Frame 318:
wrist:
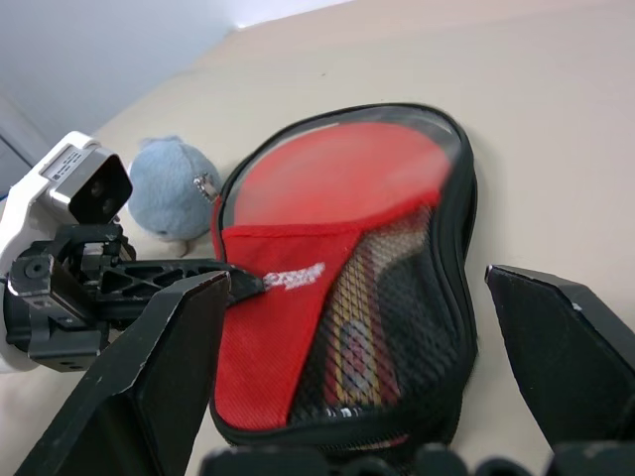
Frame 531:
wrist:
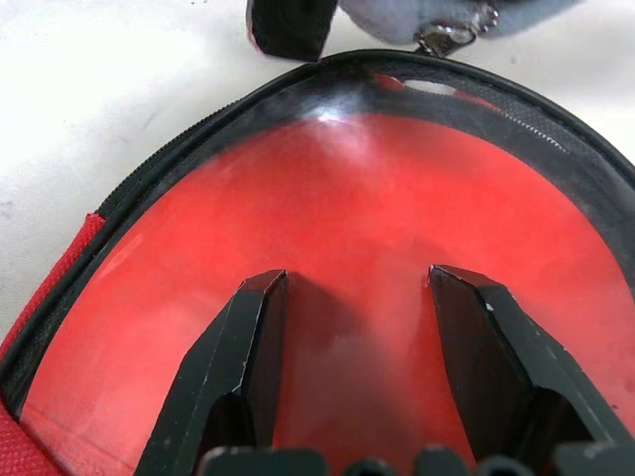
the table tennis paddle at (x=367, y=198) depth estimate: 0.118 metres.
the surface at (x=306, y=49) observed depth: 0.097 metres.
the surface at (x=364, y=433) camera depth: 0.091 metres.
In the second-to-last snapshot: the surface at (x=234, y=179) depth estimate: 0.300 metres.
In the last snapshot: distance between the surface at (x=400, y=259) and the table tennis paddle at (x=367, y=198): 0.022 metres.
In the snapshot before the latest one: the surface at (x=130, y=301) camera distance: 0.170 metres.
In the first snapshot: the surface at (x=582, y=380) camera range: 0.068 metres.
